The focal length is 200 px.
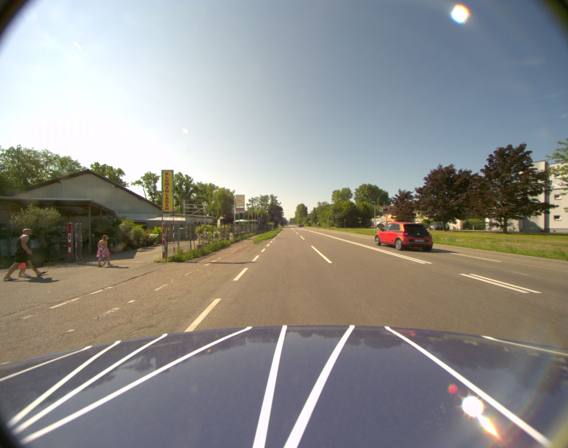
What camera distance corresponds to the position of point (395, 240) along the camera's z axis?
10870mm

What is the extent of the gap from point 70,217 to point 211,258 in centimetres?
1973

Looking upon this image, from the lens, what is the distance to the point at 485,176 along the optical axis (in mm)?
22264

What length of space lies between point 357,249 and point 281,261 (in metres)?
5.57

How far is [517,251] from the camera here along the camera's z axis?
10707 millimetres

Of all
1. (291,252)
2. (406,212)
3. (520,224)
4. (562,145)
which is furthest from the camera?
(406,212)

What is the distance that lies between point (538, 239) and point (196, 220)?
36683 millimetres

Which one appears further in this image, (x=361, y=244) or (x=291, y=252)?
(x=361, y=244)

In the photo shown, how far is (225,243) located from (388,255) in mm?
11507

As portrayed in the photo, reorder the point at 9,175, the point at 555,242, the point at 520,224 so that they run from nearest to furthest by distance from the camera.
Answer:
1. the point at 555,242
2. the point at 9,175
3. the point at 520,224

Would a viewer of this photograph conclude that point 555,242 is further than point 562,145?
No

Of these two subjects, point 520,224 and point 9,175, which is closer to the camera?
point 9,175

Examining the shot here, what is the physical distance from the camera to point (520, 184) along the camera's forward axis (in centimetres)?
2151

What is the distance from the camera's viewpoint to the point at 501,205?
22.8 meters

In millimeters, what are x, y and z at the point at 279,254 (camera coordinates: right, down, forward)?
(-335, 1571, 11059)

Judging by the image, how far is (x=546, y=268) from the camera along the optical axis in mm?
7126

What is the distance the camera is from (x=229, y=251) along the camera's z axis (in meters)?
13.6

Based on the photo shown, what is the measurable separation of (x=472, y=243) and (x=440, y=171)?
803 inches

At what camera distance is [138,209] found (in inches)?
1012

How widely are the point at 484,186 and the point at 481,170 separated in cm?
193

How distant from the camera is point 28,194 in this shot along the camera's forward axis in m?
20.5

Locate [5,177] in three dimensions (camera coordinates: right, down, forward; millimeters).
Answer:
(-31746, -5488, 22669)

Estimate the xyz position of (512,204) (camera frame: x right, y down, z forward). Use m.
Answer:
(24.74, -2.40, 21.69)
